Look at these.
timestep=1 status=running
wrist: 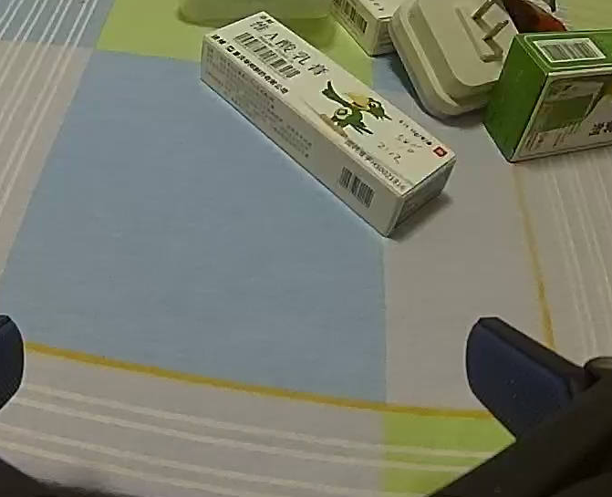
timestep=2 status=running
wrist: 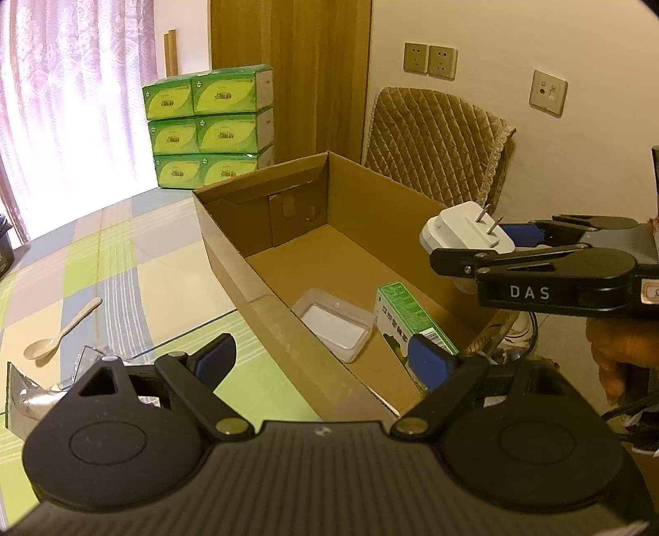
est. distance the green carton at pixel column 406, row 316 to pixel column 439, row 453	9.3 inches
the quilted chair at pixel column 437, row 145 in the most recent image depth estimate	28.0 inches
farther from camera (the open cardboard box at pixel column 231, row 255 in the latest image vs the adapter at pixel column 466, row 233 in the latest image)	the open cardboard box
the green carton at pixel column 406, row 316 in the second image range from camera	11.1 inches
